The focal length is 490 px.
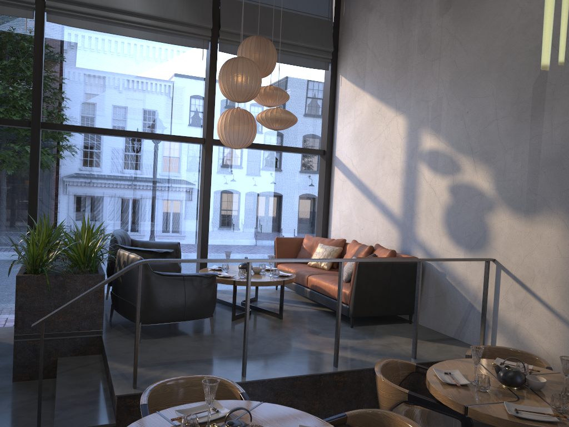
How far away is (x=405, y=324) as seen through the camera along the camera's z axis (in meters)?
5.33

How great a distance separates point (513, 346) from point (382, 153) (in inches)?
110

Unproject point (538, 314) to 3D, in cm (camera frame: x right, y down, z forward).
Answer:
(209, 83, 405)

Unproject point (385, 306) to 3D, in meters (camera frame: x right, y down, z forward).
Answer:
(1.06, 0.98, 5.18)

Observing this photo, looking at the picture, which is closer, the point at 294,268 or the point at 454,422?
the point at 454,422

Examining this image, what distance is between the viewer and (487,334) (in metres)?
4.53

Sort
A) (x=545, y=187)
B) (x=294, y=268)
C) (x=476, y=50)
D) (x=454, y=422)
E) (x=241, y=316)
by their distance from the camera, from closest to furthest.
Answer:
(x=454, y=422)
(x=545, y=187)
(x=476, y=50)
(x=241, y=316)
(x=294, y=268)

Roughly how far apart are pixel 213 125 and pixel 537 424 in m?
5.13

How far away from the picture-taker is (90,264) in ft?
14.7

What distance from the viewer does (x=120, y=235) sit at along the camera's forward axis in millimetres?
5662

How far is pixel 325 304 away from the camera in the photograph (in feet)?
18.1

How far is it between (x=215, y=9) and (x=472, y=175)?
13.0 ft

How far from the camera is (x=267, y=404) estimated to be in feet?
8.55

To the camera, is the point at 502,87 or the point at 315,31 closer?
the point at 502,87

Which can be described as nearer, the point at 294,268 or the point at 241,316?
the point at 241,316

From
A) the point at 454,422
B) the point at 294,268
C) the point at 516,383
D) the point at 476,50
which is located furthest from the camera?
the point at 294,268

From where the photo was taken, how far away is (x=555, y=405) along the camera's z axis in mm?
2702

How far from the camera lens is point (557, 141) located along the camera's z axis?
3.94m

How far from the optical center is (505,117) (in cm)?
443

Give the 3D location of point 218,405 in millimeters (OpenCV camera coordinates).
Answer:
(-338, 986, 2530)

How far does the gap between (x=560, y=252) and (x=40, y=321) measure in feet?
12.4

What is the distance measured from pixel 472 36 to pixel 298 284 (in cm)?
342

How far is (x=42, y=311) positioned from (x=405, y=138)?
4.16 metres
